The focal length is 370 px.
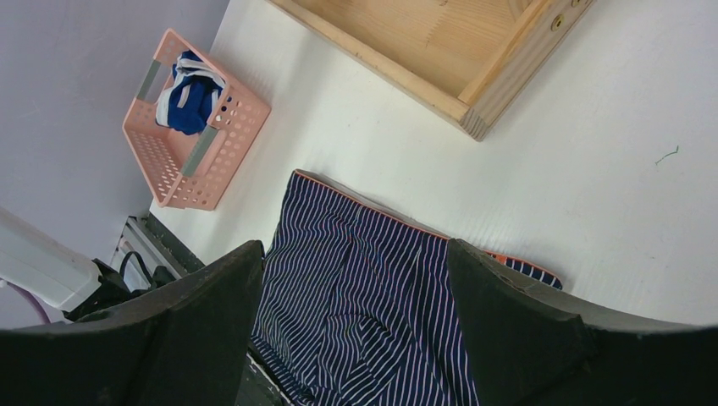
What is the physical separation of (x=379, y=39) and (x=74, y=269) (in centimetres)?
47.5

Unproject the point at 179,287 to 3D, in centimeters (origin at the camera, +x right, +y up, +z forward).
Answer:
(-4.6, -2.1, 9.4)

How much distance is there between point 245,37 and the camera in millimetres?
640

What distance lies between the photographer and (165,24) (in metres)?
0.706

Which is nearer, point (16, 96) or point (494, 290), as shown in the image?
point (494, 290)

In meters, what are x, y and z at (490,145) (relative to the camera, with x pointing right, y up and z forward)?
(0.120, 0.054, 0.329)

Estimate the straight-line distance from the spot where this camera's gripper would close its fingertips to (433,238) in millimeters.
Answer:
200

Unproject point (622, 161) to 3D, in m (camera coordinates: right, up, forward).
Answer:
(0.195, 0.032, 0.266)

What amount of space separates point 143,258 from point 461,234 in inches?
24.81

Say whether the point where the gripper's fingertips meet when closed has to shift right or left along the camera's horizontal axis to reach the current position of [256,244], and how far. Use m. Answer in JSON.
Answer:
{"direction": "left", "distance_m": 0.037}

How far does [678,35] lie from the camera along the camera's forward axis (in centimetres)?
26.2

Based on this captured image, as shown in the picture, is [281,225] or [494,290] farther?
[281,225]

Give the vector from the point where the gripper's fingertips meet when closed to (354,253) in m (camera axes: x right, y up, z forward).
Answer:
(-0.002, -0.035, 0.241)

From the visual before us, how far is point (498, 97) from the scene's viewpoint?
1.010ft

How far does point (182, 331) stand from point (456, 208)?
0.943ft

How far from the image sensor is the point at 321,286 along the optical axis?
0.408 metres

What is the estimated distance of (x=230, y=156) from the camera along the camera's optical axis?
0.541 m

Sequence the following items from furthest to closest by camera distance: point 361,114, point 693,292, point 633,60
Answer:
point 361,114
point 633,60
point 693,292

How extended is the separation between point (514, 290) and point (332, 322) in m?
0.323

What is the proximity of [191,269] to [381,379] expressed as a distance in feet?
1.295

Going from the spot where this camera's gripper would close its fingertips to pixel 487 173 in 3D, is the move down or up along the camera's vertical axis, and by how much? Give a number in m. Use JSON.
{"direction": "up", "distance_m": 0.044}

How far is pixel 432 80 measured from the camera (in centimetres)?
37.5

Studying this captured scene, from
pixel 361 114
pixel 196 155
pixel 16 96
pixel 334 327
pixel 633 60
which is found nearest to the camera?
pixel 633 60

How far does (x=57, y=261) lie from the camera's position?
1.458ft

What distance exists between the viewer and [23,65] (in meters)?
0.588

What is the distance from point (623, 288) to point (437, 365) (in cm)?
14.8

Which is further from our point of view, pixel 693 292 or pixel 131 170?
pixel 131 170
